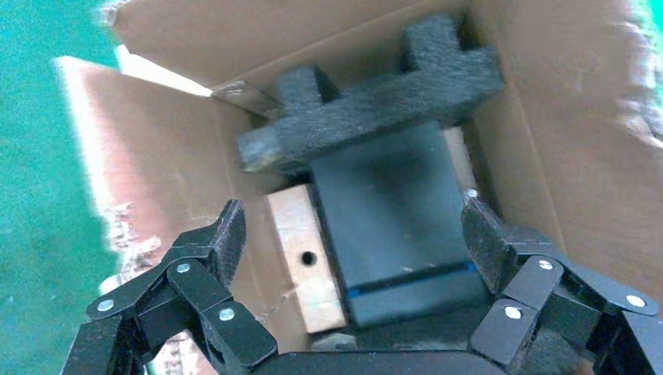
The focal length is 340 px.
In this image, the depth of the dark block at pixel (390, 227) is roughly 36.9cm.
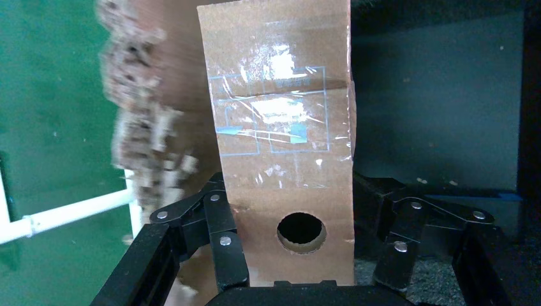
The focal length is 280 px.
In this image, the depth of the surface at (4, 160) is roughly 47.5cm.
